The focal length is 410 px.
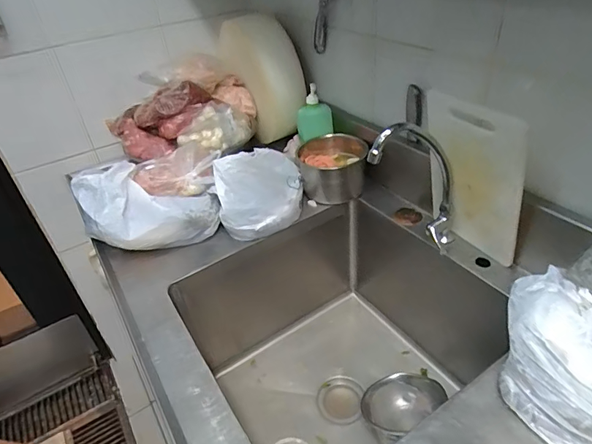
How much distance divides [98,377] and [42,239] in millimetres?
648

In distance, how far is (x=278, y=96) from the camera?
4.682 ft

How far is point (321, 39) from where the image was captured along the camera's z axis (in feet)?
3.393

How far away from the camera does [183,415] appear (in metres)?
0.633

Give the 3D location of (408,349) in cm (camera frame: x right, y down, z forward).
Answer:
(28.8, 32.5, 105.1)

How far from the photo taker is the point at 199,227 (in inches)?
36.51

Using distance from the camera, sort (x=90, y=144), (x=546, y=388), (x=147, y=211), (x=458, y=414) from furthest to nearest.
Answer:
1. (x=90, y=144)
2. (x=147, y=211)
3. (x=458, y=414)
4. (x=546, y=388)

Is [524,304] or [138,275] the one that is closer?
[524,304]

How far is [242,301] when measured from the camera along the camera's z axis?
1015 millimetres

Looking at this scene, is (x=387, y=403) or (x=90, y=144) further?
(x=90, y=144)

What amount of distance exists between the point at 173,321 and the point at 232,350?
333 mm

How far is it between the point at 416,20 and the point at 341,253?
2.061ft

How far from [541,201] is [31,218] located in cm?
132.9

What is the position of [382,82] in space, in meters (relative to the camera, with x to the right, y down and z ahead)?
(0.217, -0.350, 1.031)

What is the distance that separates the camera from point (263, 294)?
103.8 cm

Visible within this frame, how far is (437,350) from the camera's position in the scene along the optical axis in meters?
1.083

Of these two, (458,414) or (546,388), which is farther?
(458,414)

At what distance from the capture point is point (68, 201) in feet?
4.388

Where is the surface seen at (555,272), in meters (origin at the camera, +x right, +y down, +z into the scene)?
(0.380, 0.073, 0.603)

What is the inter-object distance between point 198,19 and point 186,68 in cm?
25.0

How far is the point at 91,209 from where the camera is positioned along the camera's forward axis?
905mm

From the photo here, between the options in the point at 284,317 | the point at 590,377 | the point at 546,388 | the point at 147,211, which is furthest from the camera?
the point at 284,317

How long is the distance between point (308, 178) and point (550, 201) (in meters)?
0.539
